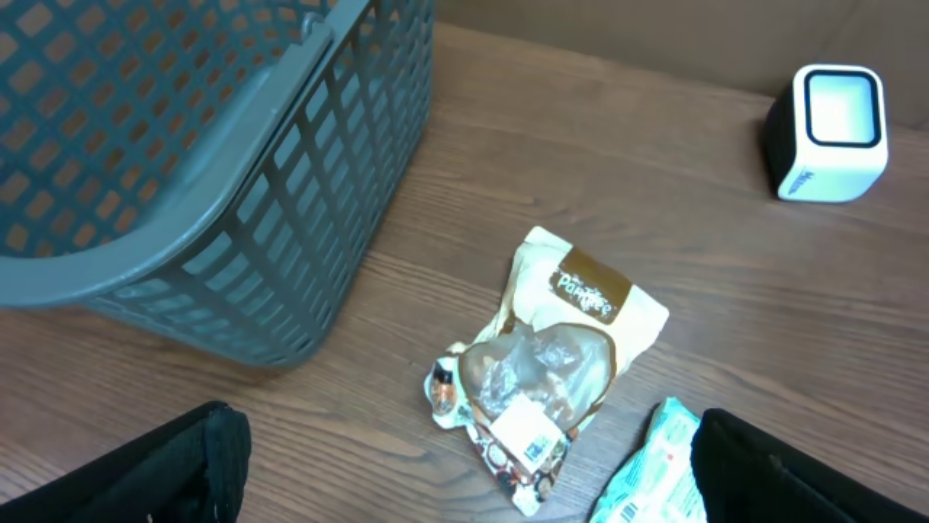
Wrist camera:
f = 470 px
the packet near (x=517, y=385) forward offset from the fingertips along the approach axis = 232 mm
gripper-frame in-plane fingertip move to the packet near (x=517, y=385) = Right 42 mm, then down 188 mm
